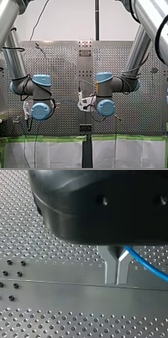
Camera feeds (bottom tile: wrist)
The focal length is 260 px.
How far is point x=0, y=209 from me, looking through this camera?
71.3 cm
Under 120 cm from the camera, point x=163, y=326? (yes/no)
Yes
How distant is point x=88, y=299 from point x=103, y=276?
6.4 cm
